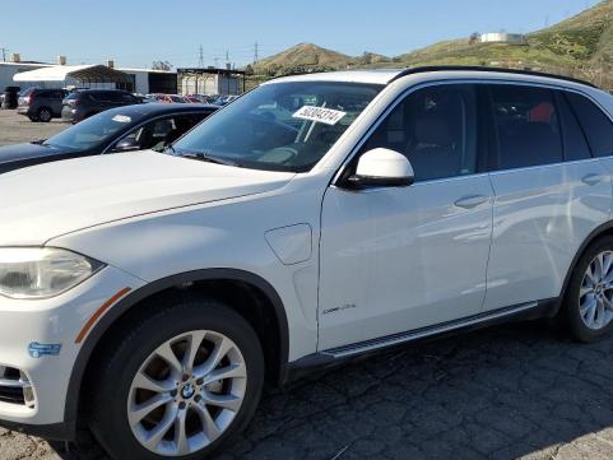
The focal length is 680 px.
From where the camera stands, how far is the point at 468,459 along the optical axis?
3.28m

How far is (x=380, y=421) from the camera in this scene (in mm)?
3605

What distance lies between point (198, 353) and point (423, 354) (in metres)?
2.02

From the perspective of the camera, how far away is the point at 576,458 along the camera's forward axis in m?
3.34

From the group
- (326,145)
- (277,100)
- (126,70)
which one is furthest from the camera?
(126,70)

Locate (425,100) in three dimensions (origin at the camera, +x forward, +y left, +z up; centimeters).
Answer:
(382, -66, 72)

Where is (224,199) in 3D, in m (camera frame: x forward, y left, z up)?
(3.01, 0.36, 0.14)

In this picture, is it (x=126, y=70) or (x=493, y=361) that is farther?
(x=126, y=70)

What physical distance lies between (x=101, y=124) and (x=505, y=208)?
4911 mm

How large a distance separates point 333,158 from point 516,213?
132 cm

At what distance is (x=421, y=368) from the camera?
4318 mm

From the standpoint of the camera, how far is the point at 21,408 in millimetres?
2623

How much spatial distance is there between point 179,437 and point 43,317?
2.73 feet

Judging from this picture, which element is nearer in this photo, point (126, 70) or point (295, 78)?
point (295, 78)

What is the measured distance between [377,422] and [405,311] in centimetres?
61

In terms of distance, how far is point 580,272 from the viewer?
456 centimetres

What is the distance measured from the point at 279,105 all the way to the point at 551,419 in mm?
2363

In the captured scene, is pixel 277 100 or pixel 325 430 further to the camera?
pixel 277 100

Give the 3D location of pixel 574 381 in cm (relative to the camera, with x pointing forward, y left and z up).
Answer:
(423, -166, -94)

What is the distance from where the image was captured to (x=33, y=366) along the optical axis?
256cm

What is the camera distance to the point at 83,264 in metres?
2.61

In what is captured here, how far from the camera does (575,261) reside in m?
4.51

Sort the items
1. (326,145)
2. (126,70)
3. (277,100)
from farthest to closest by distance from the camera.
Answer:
(126,70)
(277,100)
(326,145)
